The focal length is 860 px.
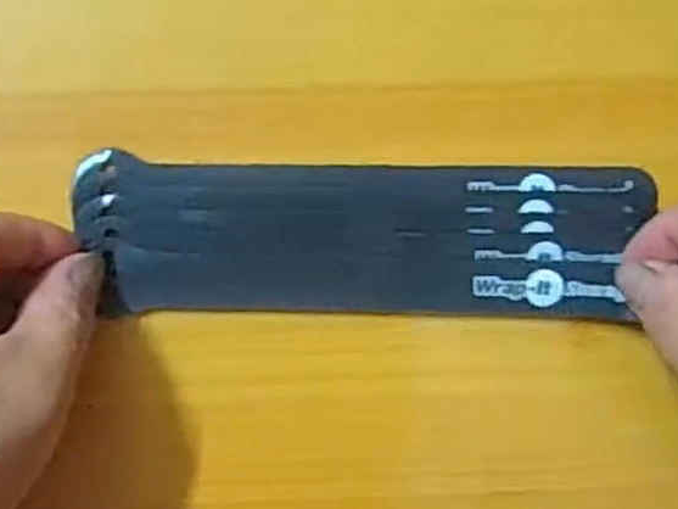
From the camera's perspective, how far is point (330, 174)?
30.2cm

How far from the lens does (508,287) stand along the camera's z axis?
0.295 metres

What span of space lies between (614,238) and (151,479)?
0.180 meters

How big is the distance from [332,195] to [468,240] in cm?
4.9

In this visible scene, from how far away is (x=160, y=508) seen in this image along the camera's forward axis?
0.296m

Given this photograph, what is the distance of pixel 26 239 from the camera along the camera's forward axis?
0.260 m

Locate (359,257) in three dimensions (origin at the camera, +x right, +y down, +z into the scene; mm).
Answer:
(7, 1, 302)

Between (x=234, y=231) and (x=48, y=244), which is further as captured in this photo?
(x=234, y=231)

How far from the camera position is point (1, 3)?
0.971ft

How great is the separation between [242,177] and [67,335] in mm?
83

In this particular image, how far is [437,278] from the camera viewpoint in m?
0.299

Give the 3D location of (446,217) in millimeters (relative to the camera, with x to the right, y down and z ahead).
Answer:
(37, -13, 298)

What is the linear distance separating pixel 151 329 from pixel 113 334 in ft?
0.042

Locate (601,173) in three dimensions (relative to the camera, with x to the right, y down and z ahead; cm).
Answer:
(9.2, -2.8, 30.4)

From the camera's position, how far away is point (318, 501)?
320mm

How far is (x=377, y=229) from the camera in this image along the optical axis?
301mm

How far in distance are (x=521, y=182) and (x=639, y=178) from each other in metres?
0.042

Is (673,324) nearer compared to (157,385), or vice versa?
(673,324)

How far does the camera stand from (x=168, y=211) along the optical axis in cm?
29.2

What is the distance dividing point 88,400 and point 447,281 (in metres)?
0.128
